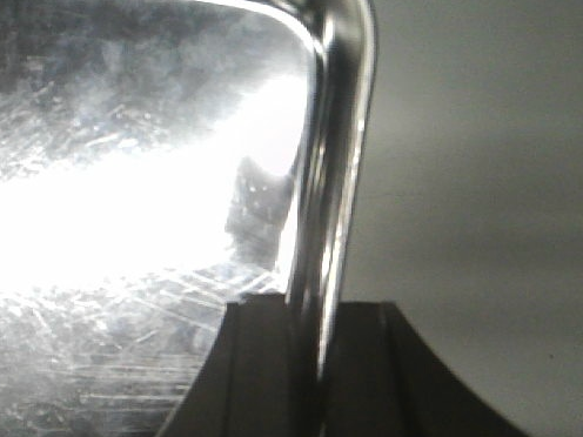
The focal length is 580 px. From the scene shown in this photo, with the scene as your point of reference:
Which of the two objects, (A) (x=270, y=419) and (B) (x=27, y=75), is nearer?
(A) (x=270, y=419)

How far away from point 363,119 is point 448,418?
8.4 cm

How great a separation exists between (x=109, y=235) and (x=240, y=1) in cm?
6.8

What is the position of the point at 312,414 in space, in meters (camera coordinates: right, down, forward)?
(0.003, 0.030, 0.093)

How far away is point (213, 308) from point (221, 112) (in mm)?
50

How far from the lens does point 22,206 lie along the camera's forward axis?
147 millimetres

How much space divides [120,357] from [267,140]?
0.214 feet

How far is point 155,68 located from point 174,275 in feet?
0.17

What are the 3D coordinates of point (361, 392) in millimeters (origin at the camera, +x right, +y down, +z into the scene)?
(10, 25, 87)

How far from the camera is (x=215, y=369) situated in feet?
0.30

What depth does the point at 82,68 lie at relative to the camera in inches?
5.81

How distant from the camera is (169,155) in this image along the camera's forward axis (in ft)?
0.48

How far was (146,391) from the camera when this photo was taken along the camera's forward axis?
5.70 inches

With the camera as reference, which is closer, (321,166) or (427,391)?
(427,391)

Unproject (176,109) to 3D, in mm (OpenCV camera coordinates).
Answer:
(-29, -28, 148)

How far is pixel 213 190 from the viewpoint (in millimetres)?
148

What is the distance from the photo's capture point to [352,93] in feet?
0.47

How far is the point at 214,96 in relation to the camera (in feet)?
0.48

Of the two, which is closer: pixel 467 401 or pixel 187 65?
pixel 467 401

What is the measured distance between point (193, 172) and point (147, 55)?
3.2 centimetres

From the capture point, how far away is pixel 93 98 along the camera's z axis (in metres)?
0.15
